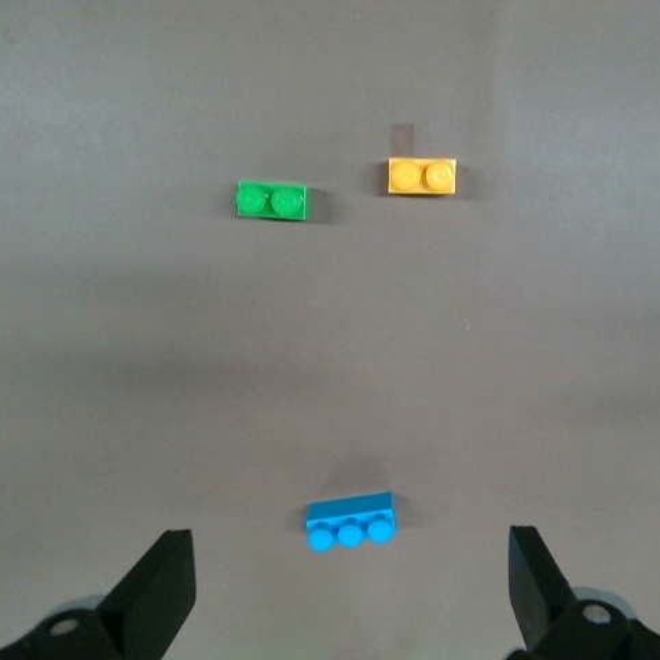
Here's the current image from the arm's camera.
### Sliding the green block at 260,198 toward the small yellow two-stud plastic block at 413,175? Push it left or right, as the camera sees it?
[a] right
[b] left
[a]

### Sweeping your eyes across the image from left to right, which do you reach first, the small yellow two-stud plastic block at 413,175 or the green block at 260,198?
[a] the small yellow two-stud plastic block
[b] the green block
[b]

